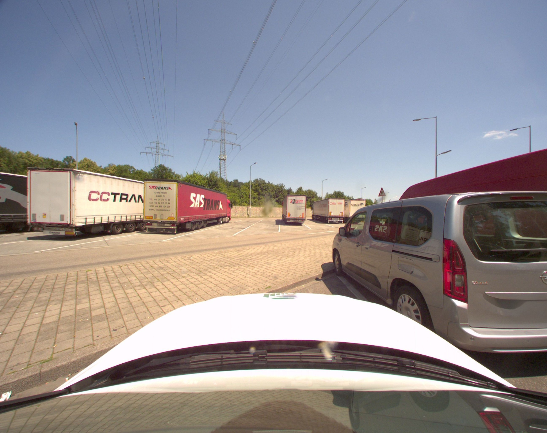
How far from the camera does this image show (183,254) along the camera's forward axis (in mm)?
7719

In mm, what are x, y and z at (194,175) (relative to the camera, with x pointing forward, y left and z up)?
(43935, 17766, 8364)

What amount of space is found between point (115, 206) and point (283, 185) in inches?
2010

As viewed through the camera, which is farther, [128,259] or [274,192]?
[274,192]

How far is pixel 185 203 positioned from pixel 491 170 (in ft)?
55.5

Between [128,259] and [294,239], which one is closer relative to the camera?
[128,259]

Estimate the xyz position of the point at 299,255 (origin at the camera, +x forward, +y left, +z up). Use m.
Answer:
(7.17, -0.77, -1.38)

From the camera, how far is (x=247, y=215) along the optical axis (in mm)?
48458

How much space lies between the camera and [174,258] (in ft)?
21.0

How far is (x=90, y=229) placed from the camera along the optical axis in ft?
42.0

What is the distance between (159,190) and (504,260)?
17186mm

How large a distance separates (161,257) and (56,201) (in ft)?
31.3

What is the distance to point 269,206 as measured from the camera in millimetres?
56031

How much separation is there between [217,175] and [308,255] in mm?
44576

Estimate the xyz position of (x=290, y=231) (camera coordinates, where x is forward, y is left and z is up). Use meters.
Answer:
(19.05, -1.20, -1.52)

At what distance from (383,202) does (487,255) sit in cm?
145

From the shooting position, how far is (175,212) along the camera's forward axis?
48.3 feet

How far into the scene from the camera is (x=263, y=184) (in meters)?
58.2

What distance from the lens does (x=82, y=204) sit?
12.0m

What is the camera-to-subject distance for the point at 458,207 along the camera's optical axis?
2140 mm

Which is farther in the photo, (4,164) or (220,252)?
(4,164)

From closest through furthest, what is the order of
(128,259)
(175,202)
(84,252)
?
(128,259) < (84,252) < (175,202)

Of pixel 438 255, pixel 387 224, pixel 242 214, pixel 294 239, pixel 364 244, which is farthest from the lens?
pixel 242 214
